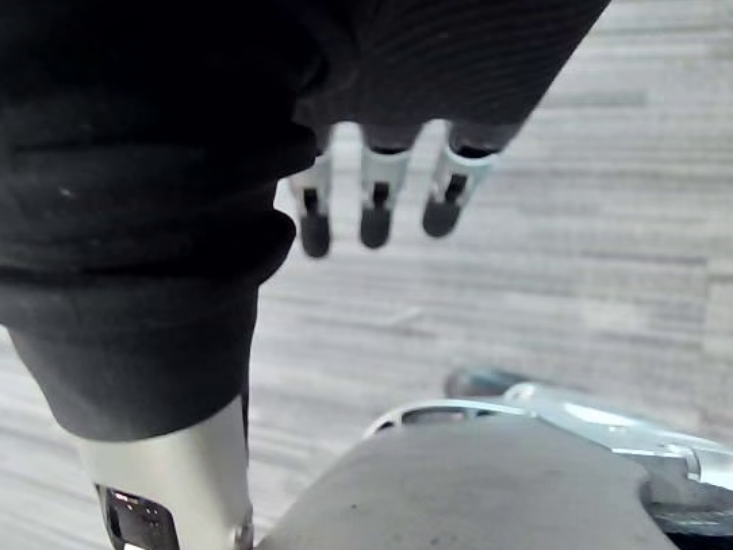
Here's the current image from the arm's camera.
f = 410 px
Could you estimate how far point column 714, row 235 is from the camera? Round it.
~21 in
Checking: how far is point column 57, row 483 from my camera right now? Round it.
~27 in
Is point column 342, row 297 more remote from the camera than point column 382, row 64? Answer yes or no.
yes
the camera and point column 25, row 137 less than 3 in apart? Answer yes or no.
yes
